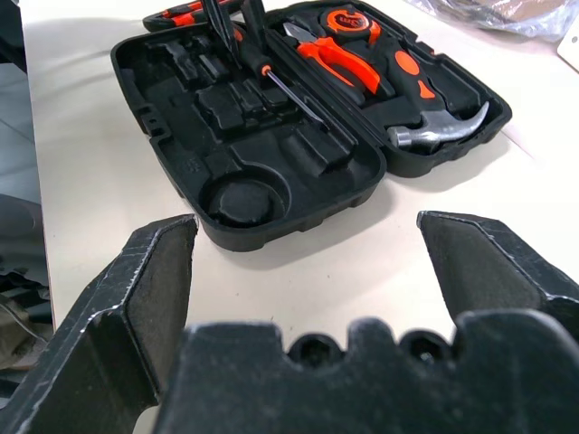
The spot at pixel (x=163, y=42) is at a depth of 0.321 metres.
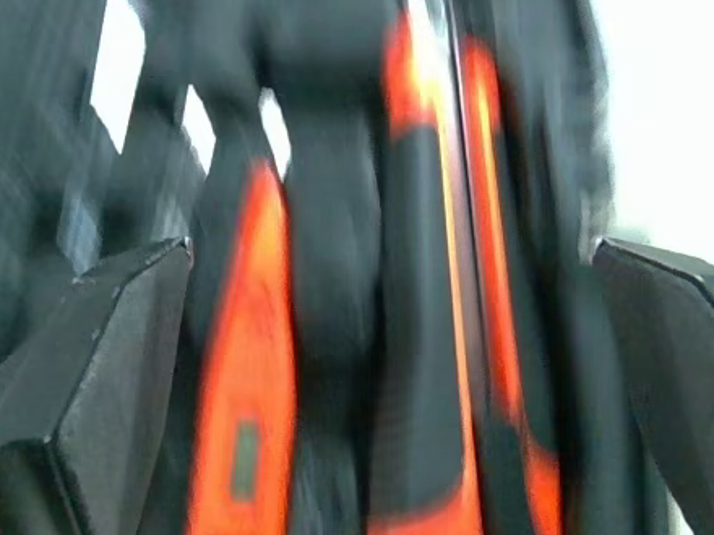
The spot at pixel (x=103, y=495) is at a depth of 0.067 metres.
